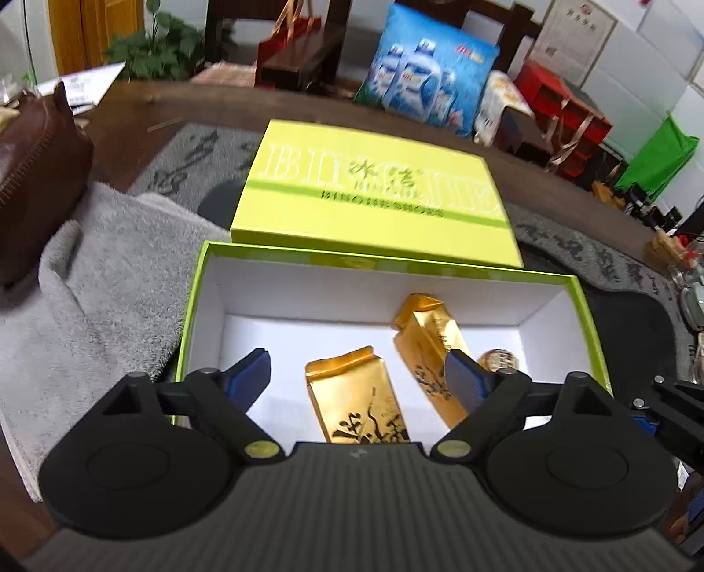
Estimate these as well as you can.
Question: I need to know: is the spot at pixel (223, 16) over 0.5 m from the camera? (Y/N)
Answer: Y.

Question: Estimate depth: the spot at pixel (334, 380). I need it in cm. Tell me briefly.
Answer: The spot at pixel (334, 380) lies at roughly 22.1 cm from the camera.

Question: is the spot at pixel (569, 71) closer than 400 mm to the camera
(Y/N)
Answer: N.

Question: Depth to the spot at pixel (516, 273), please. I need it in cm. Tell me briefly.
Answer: Relative to the camera, the spot at pixel (516, 273) sits at a depth of 22.8 cm.

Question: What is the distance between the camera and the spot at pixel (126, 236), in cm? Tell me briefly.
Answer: The depth of the spot at pixel (126, 236) is 26.5 cm.

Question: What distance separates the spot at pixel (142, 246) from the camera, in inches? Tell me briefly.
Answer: In camera coordinates, the spot at pixel (142, 246) has a depth of 10.4 in.

